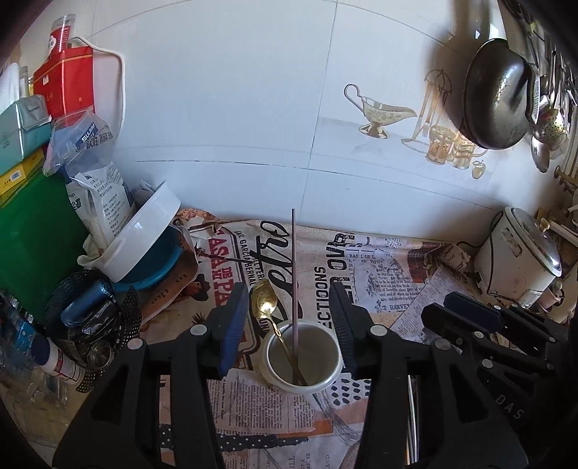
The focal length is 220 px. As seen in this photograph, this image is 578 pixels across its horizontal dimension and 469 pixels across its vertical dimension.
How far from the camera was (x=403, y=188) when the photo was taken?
392 mm

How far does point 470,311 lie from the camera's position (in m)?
0.121

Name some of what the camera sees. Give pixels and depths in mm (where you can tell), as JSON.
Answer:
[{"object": "gold spoon", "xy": [264, 301], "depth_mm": 211}, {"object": "white cup", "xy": [301, 356], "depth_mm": 244}, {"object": "thin rod", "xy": [294, 267]}, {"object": "newsprint cloth", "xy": [379, 267], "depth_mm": 454}]

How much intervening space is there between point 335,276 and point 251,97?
0.352 metres

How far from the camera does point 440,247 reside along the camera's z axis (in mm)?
466

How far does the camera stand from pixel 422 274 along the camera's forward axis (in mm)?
450

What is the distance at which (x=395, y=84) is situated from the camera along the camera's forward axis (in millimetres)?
264

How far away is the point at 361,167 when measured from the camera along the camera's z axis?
0.368 meters

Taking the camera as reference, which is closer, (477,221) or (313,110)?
(313,110)

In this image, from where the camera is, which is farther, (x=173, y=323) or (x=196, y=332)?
(x=173, y=323)

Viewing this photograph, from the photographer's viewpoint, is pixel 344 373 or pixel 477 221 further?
pixel 477 221

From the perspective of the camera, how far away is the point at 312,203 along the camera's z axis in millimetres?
417

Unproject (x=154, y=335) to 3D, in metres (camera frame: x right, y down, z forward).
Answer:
(-0.214, 0.164, 0.277)

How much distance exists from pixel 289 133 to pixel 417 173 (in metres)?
0.254

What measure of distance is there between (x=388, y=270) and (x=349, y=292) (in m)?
0.120

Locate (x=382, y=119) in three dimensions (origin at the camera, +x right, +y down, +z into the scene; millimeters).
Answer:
(152, -185, 307)

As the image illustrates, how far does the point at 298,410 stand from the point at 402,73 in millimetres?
521

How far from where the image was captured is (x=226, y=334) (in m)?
0.077
